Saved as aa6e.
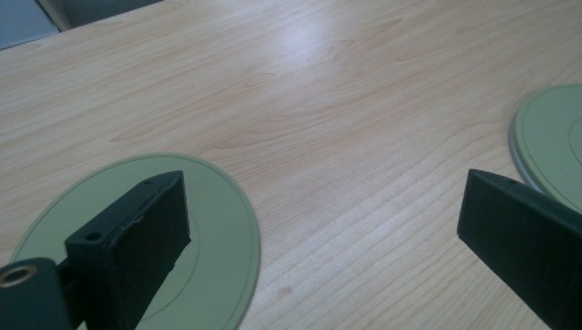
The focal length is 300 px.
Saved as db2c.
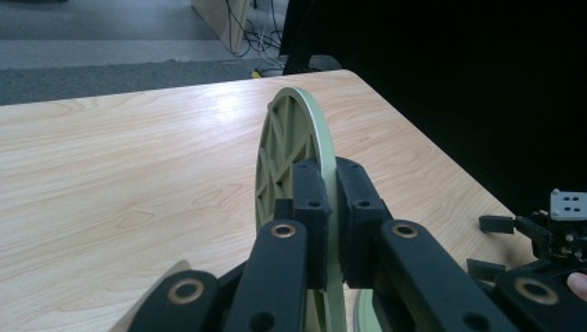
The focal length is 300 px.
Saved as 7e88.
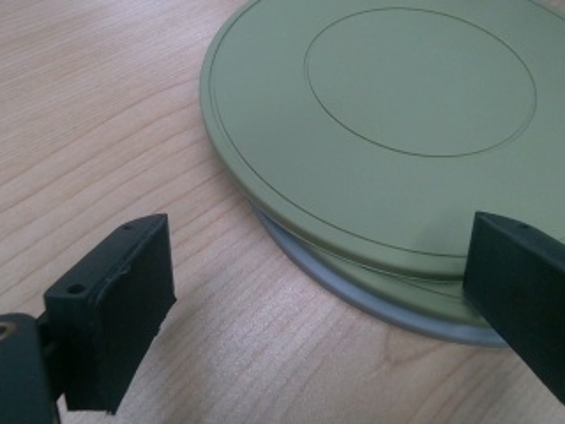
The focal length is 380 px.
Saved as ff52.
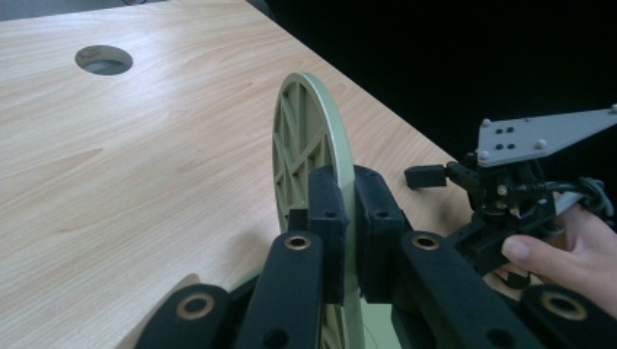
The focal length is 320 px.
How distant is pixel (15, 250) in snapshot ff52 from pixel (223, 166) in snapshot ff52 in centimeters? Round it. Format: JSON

{"result_cm": 15}

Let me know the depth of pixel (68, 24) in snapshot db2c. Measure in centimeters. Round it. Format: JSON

{"result_cm": 141}

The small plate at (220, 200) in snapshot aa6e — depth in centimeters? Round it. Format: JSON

{"result_cm": 21}

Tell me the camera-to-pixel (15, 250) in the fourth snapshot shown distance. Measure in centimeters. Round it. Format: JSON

{"result_cm": 20}

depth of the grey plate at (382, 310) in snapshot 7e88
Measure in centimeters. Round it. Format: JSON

{"result_cm": 11}

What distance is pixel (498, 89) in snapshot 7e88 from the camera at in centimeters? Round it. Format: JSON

{"result_cm": 13}

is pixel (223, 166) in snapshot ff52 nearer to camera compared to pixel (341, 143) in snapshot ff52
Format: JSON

{"result": false}

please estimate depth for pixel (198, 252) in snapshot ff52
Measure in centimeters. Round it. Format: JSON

{"result_cm": 23}

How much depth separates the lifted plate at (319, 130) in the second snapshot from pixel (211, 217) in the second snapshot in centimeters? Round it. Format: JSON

{"result_cm": 19}

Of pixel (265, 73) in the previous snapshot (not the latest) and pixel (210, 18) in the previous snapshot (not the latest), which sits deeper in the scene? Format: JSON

{"result": "pixel (210, 18) in the previous snapshot (not the latest)"}

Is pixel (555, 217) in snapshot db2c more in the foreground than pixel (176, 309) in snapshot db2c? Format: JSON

{"result": false}

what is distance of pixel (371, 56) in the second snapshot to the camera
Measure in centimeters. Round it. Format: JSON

{"result_cm": 125}

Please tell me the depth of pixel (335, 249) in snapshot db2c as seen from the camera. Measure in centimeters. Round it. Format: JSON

{"result_cm": 9}

